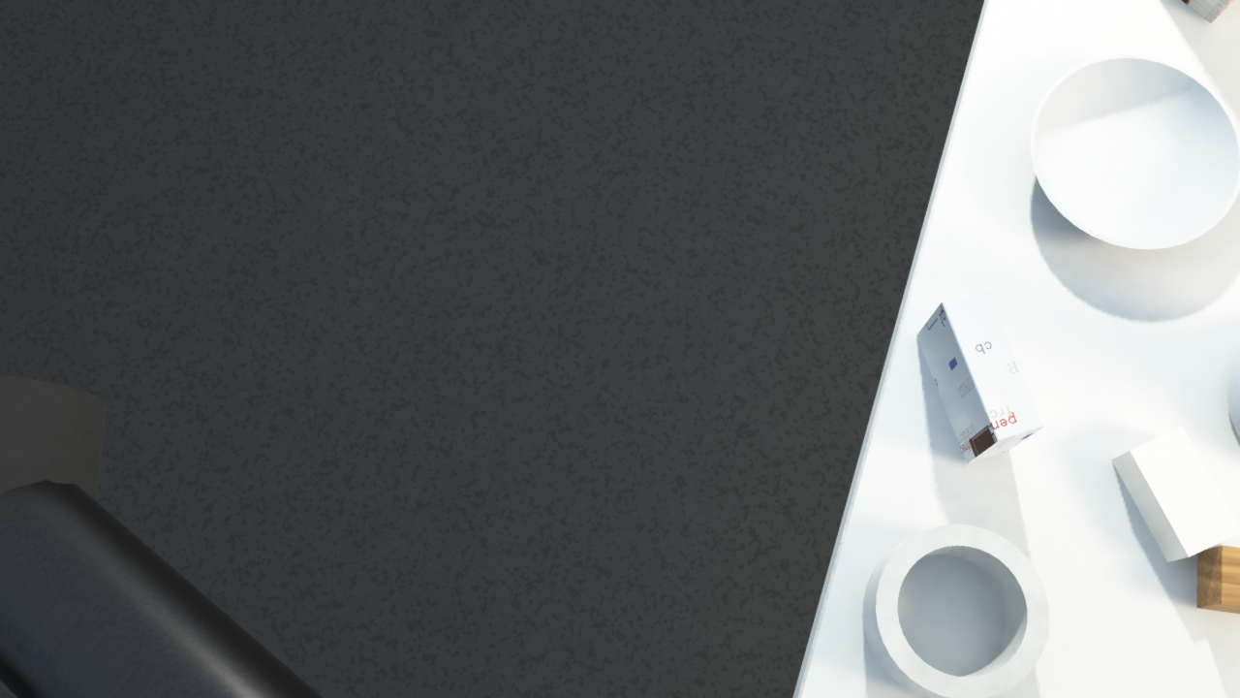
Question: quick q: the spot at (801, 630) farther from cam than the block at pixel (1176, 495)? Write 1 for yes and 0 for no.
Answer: 1

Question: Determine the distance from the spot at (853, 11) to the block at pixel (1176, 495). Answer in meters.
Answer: about 1.33 m

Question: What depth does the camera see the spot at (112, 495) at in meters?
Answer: about 1.78 m

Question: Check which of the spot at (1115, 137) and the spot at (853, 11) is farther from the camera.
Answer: the spot at (853, 11)

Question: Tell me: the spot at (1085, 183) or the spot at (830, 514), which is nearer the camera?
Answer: the spot at (1085, 183)

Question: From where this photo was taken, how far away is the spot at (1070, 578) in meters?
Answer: about 0.79 m

